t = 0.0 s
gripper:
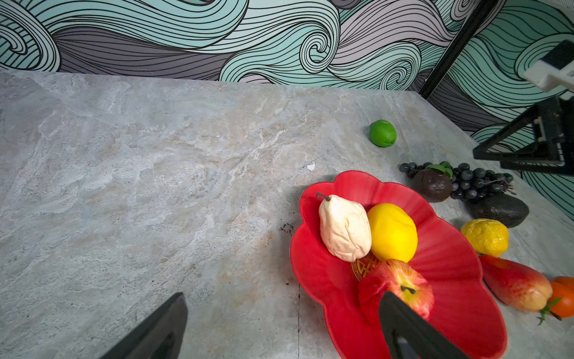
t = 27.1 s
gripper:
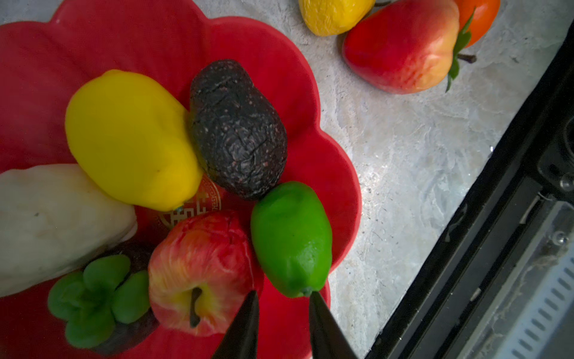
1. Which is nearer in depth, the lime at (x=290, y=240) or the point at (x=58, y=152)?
Looking at the lime at (x=290, y=240) and the point at (x=58, y=152), what sits nearer the lens is the lime at (x=290, y=240).
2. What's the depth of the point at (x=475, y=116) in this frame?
The distance from the camera to the point at (x=475, y=116) comes out to 0.183 meters.
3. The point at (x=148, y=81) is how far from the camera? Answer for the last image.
In camera coordinates, the point at (x=148, y=81) has a depth of 0.121 meters.
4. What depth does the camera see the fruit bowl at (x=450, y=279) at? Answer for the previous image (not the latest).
The fruit bowl at (x=450, y=279) appears at a camera distance of 0.266 meters.
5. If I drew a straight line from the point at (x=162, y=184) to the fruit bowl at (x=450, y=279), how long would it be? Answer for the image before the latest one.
The Euclidean distance from the point at (x=162, y=184) to the fruit bowl at (x=450, y=279) measures 0.424 meters.
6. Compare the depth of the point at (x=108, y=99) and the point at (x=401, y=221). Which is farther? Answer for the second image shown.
From the camera's viewpoint, the farther of the point at (x=108, y=99) and the point at (x=401, y=221) is the point at (x=401, y=221).
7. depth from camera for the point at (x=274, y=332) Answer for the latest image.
The estimated depth of the point at (x=274, y=332) from the camera is 0.137 meters.
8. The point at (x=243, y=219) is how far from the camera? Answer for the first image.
The point at (x=243, y=219) sits 0.295 meters from the camera.
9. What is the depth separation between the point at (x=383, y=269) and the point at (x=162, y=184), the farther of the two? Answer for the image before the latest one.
Depth-wise, the point at (x=162, y=184) exceeds the point at (x=383, y=269) by 0.086 meters.
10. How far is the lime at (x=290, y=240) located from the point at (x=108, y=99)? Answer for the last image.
The straight-line distance between the lime at (x=290, y=240) and the point at (x=108, y=99) is 0.118 meters.
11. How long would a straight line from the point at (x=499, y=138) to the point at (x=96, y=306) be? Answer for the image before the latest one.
The segment joining the point at (x=499, y=138) and the point at (x=96, y=306) has a length of 0.507 meters.
